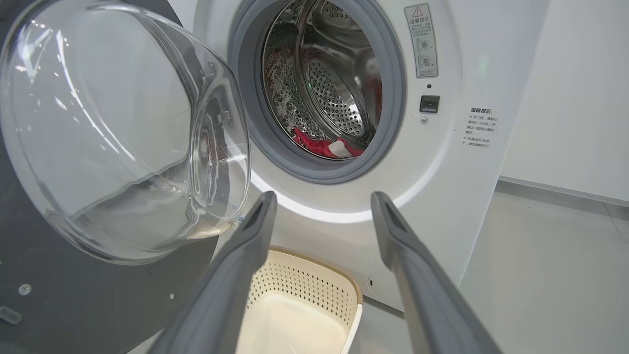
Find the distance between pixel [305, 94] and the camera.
75.9 cm

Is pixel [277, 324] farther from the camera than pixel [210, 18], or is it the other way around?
pixel [277, 324]

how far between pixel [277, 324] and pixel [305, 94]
64.8 cm

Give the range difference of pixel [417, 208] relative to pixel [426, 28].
10.0 cm

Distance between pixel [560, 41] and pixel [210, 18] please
83.0 cm

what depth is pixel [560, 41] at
56.9 cm

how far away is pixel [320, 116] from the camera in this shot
77.0 cm

